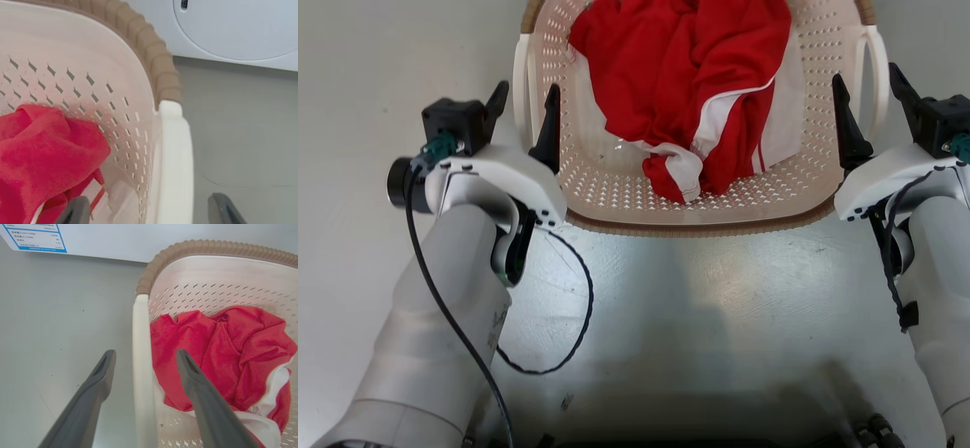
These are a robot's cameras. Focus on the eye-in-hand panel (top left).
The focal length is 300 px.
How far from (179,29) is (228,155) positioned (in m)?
0.10

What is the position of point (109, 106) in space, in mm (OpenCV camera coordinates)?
(-22, -3, 166)

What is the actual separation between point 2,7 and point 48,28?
0.02 m

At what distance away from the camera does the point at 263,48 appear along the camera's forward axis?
0.717 ft

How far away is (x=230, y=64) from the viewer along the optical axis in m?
0.27

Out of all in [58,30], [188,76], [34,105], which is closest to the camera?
[58,30]

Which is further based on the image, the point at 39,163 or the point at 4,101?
the point at 4,101

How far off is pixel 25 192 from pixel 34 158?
0.02 meters

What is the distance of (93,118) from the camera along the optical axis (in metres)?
0.18

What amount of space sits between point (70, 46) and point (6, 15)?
0.03m

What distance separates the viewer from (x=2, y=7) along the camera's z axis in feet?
0.47

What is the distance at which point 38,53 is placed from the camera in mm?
158

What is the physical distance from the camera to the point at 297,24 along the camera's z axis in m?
0.20

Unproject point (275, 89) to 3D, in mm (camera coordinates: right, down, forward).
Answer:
(108, -18, 260)

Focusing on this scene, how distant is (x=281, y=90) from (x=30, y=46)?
0.667ft

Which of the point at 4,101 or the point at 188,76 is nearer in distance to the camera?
the point at 4,101

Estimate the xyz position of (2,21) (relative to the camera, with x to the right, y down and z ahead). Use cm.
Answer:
(-7.1, -4.3, 14.8)

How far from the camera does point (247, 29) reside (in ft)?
0.68

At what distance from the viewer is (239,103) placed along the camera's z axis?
0.844 feet

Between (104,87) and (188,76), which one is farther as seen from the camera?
(188,76)

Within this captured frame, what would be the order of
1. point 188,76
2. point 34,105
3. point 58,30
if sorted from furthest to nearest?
point 188,76 → point 34,105 → point 58,30

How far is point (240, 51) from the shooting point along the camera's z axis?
226mm

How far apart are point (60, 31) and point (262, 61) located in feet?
0.50
